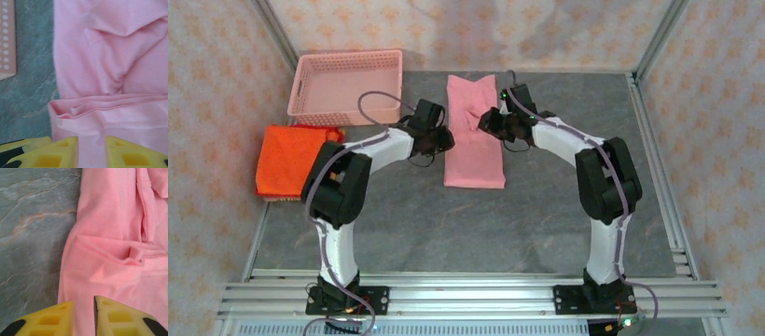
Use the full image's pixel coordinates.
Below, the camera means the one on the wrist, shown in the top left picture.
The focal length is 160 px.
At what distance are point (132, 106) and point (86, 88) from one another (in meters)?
0.060

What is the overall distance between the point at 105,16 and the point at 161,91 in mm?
94

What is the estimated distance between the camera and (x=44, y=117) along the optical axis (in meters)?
0.268

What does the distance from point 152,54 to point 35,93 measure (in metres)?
0.209

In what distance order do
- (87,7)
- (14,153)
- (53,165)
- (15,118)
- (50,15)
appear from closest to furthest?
1. (53,165)
2. (14,153)
3. (87,7)
4. (50,15)
5. (15,118)

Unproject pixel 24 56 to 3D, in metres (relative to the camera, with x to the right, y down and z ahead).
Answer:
(-0.116, -0.054, 0.316)

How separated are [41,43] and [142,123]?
21.3 centimetres

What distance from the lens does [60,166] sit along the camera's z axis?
0.061m

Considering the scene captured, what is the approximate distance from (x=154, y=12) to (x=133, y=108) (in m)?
0.091

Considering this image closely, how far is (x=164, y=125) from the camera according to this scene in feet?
0.470

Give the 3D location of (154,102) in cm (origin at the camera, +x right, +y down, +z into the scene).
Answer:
(6.6, 1.7, 14.4)

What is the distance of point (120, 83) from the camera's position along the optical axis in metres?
0.167

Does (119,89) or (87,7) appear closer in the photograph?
(119,89)

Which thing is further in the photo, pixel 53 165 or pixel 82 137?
pixel 82 137

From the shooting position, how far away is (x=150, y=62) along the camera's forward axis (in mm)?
154

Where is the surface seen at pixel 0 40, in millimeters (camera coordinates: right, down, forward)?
(-161, -84, 312)

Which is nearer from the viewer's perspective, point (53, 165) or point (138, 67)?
point (53, 165)

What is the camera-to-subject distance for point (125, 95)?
0.526ft

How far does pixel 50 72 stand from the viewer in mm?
260

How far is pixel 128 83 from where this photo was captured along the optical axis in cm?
16.9

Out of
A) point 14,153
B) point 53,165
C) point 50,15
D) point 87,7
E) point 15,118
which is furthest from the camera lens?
point 15,118

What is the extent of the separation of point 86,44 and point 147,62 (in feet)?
0.238

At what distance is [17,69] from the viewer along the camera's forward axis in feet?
1.101
